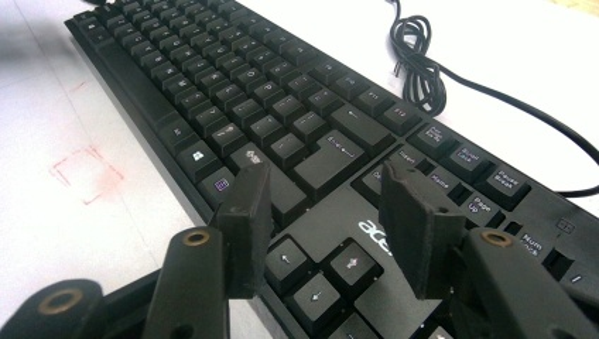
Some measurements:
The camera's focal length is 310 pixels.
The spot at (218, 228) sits 7.1 centimeters from the camera.
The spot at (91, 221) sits 16.0 centimeters from the camera.
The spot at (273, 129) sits 16.5 centimeters from the camera.
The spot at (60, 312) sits 5.1 centimeters from the camera.
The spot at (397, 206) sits 8.8 centimeters from the camera.
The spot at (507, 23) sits 26.8 centimeters from the camera.
